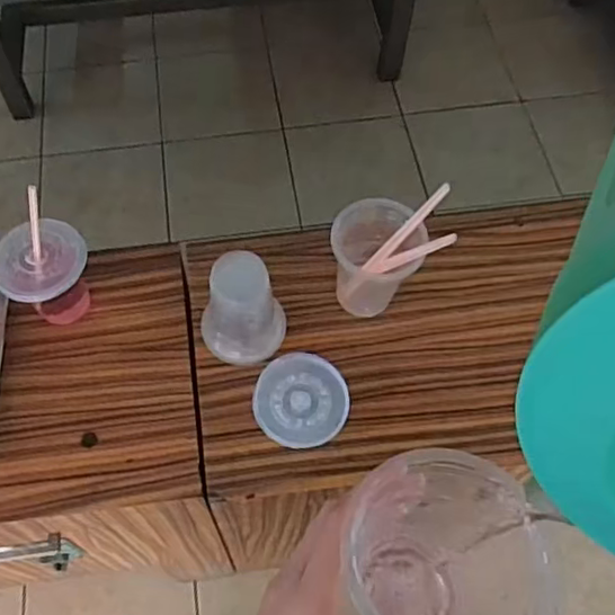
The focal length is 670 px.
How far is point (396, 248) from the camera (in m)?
0.632
